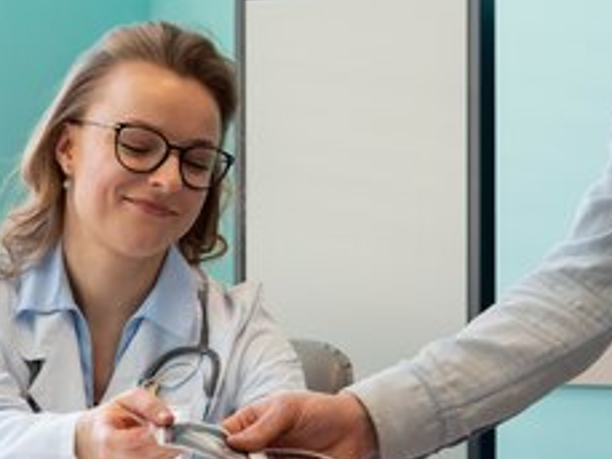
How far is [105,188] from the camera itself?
235 centimetres

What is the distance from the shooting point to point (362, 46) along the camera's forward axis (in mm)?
3587

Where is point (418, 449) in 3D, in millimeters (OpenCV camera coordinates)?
(131, 258, 2072)

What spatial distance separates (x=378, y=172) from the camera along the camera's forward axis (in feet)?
11.7

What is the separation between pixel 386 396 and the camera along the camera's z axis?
80.6 inches

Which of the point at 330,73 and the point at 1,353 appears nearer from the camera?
the point at 1,353

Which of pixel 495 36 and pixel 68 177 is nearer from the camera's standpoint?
pixel 68 177

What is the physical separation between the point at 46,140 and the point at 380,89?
1246 mm

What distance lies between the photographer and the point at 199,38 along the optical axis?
2509 mm

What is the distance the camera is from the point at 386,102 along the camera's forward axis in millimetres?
3558

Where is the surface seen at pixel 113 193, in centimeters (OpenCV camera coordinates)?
(-25, -5, 235)

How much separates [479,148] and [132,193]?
4.14 feet

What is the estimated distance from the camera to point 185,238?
2.53m

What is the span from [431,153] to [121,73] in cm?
121

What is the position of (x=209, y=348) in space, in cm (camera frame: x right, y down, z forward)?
(-13, 16, 237)

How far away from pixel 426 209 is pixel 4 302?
4.37 ft

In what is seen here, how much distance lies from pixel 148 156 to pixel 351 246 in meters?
1.30

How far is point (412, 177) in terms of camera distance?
353cm

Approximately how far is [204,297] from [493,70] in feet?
4.28

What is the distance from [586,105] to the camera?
3271 millimetres
